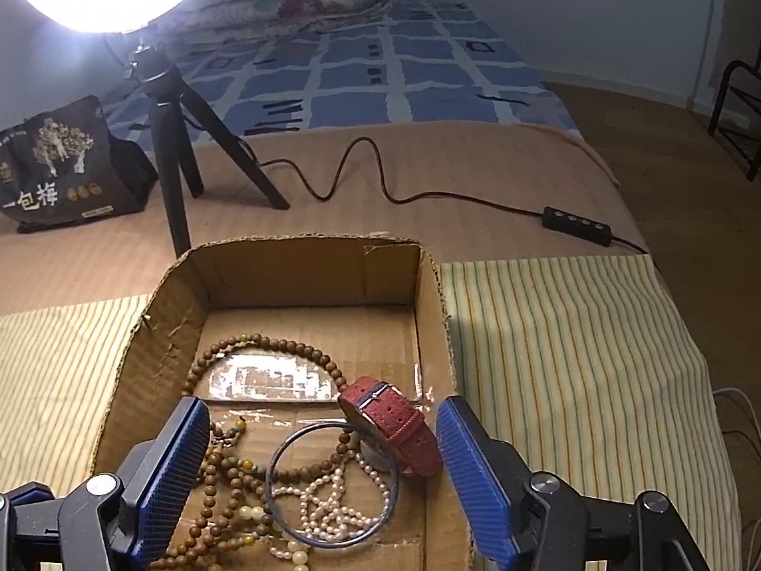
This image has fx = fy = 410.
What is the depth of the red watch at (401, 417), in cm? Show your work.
Real size: about 2.0 cm
Endpoints: (383, 437), (414, 404)
Size in pixels = sqrt((414 - 383)^2 + (437 - 404)^2) = 45 px
Distance from the camera = focal length * real size / size in pixels = 410 * 2.0 / 45 = 18.2 cm
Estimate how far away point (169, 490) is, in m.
0.08
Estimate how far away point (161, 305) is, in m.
0.25
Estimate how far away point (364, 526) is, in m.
0.19
